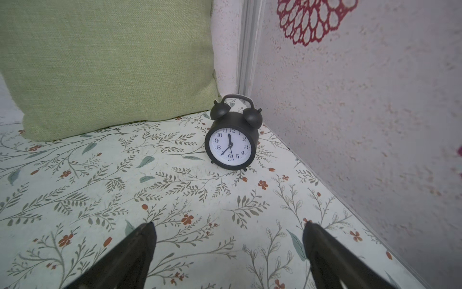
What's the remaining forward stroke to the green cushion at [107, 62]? 24.3 centimeters
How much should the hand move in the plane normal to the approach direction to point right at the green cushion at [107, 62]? 21.3 centimeters left / 7.6 centimeters up
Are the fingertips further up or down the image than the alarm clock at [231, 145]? down
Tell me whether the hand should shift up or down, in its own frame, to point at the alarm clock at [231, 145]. down
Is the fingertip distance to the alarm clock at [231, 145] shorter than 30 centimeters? yes
